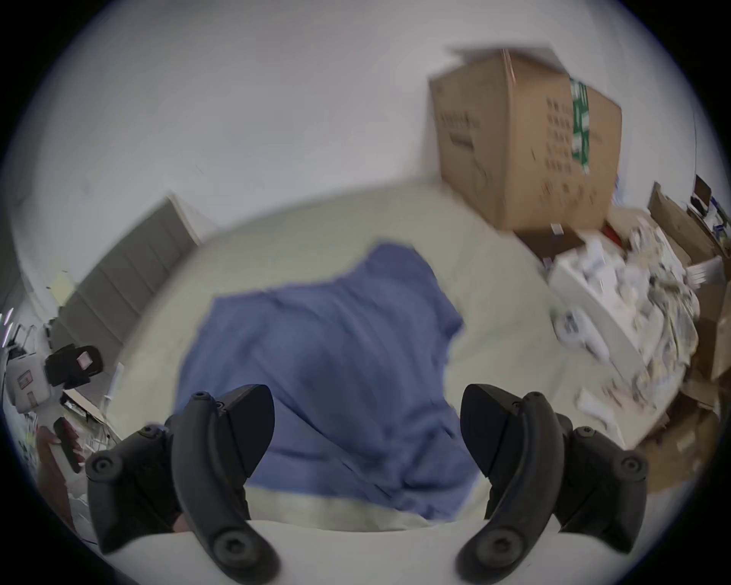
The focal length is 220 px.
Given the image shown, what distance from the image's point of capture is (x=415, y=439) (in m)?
0.234

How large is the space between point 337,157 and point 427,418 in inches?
41.64

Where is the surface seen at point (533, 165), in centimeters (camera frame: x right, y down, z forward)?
(42.8, -32.6, 37.6)

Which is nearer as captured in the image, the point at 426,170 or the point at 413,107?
the point at 413,107

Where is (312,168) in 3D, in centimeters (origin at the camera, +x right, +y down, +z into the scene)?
(-25.9, -60.6, 92.3)

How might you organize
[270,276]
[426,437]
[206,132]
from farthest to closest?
[206,132]
[270,276]
[426,437]

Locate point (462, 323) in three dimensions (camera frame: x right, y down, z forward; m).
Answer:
(0.171, 0.054, 0.355)

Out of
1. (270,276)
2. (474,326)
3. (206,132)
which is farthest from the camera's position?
(206,132)

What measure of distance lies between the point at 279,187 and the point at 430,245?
2.837 ft

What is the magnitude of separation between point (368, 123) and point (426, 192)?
1.384 feet

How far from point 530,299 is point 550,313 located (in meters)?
0.052

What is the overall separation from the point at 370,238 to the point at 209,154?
3.367ft

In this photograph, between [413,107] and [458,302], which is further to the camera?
[413,107]

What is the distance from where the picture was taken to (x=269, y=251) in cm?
70.1

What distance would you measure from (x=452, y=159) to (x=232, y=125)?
1044 mm

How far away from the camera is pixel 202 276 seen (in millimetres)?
721

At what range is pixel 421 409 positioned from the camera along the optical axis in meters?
0.261

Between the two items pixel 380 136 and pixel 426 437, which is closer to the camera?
pixel 426 437

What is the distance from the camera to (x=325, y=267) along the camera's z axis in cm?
55.6

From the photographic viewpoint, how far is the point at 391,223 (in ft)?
2.165

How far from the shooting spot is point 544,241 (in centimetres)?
47.2

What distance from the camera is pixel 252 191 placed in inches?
38.23

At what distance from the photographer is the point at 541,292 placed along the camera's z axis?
360mm
